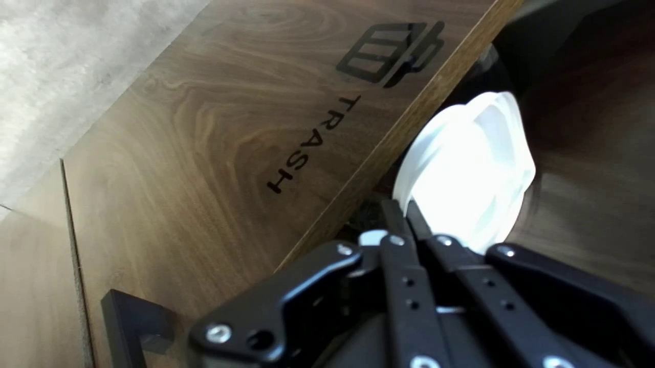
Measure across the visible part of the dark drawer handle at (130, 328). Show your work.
Actual size ~ 3.7 cm
Endpoints: (105, 328), (175, 328)
Apparent size = 175 - 105 = 70 px
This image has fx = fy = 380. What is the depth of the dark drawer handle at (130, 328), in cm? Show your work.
Distance = focal length * actual size / apparent size = 380 * 3.7 / 70 = 20.1 cm
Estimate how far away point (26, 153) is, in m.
0.613
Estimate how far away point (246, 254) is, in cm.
21.6
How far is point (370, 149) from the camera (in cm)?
20.8
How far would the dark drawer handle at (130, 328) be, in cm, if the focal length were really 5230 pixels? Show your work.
Distance = focal length * actual size / apparent size = 5230 * 3.7 / 70 = 276.4 cm
